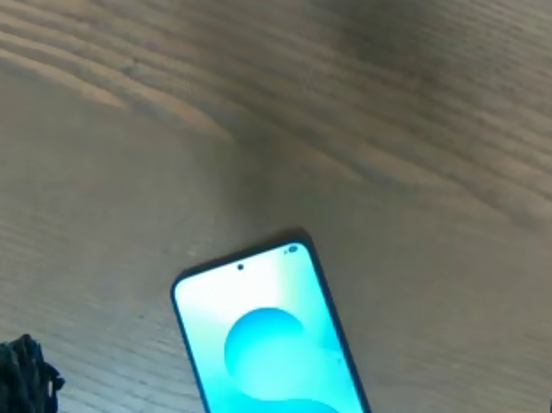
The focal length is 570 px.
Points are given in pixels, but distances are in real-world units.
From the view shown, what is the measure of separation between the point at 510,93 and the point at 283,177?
0.475 ft

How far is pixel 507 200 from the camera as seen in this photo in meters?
0.316

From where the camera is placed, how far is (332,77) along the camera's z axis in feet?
1.060

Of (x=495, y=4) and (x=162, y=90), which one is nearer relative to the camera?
(x=162, y=90)

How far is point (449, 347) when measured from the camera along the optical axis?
0.988 feet

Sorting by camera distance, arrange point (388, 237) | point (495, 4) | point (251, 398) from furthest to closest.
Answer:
1. point (495, 4)
2. point (388, 237)
3. point (251, 398)

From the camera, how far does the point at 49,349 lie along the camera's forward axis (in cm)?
29.1

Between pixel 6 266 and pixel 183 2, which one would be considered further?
pixel 183 2

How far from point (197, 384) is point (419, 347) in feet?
0.382

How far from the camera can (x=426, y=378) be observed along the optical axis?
0.298m

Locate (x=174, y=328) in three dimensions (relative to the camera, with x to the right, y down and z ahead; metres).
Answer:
(-0.051, 0.062, 0.295)

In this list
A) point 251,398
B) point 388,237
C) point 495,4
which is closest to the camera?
point 251,398

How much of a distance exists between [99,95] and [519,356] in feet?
0.880

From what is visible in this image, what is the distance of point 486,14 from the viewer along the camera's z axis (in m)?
0.335

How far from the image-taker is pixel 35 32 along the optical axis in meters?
0.318

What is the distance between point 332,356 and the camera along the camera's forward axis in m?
0.288

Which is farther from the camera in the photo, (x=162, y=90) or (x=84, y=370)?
(x=162, y=90)

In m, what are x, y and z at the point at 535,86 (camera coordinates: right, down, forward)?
(0.155, -0.072, 0.329)

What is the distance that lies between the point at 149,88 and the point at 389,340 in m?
0.188

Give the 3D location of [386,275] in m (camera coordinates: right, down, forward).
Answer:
(0.060, 0.037, 0.306)

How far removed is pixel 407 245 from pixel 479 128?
82 millimetres

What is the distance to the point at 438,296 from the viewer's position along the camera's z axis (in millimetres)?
305

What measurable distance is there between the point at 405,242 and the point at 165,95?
0.507 ft
